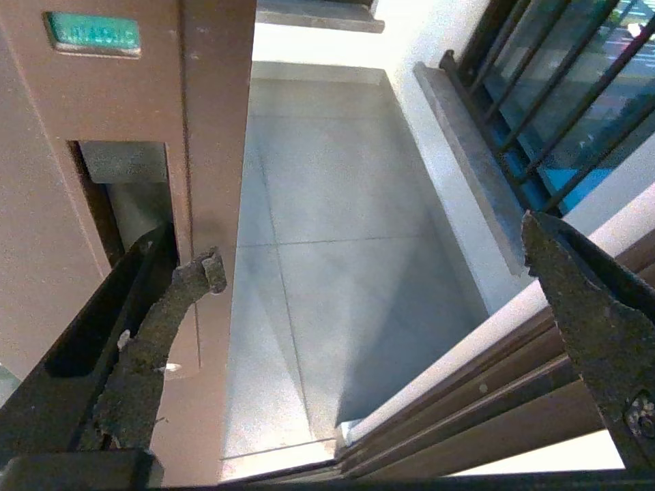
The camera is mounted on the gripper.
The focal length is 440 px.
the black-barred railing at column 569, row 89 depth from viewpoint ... 1.03 metres
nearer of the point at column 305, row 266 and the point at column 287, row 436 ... The point at column 287, row 436
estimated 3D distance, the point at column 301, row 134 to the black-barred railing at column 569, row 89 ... 0.85 metres
